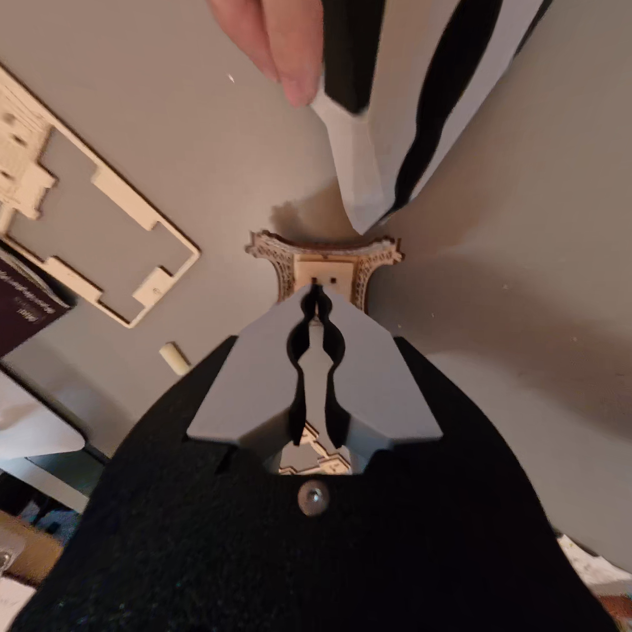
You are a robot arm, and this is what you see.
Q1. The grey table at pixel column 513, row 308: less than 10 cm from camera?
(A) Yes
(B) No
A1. B

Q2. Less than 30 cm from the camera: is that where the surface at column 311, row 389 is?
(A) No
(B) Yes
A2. B

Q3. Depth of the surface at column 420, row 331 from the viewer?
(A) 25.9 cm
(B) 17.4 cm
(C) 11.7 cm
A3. B

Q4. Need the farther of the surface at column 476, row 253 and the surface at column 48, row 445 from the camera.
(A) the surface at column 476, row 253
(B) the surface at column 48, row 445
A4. B

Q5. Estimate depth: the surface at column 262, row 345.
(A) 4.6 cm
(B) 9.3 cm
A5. B

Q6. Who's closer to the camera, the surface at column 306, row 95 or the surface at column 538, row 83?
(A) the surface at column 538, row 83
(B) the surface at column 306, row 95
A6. B

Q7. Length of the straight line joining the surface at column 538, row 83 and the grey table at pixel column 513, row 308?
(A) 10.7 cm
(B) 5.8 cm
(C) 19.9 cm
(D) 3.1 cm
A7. A

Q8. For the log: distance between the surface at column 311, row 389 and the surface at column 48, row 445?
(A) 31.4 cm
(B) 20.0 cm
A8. A

